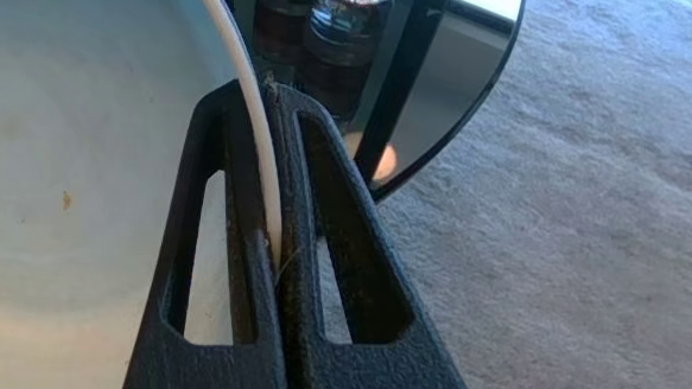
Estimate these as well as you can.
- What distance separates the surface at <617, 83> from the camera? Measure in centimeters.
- 132.0 centimetres
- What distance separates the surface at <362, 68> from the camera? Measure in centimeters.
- 53.7 centimetres
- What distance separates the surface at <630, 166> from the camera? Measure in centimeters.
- 120.2 centimetres
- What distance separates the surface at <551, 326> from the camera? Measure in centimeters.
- 99.3 centimetres
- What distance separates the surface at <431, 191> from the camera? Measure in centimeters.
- 107.9 centimetres
